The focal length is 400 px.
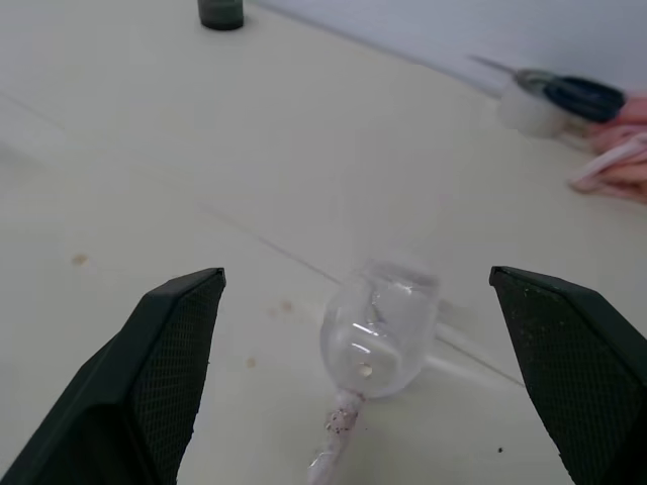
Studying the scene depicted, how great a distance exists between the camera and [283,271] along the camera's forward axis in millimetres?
319

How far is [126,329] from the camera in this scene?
0.07m

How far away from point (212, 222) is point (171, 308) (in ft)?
0.94

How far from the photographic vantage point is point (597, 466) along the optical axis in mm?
65

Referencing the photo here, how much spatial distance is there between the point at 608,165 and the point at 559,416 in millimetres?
444

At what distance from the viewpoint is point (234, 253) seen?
0.33 m

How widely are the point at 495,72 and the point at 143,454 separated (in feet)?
2.04

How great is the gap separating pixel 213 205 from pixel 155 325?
0.30m

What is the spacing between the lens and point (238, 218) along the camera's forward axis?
353mm

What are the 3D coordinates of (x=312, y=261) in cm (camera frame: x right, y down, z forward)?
(-0.2, 1.4, 32.9)

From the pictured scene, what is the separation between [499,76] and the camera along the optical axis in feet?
1.79

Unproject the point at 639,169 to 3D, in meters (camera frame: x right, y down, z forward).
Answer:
(0.332, -0.078, 0.402)

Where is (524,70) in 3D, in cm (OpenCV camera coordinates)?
(27.2, -22.8, 51.1)

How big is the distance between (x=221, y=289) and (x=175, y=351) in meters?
0.03

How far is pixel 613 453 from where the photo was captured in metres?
0.06

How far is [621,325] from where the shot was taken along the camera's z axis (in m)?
0.07

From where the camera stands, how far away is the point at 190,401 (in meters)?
0.08
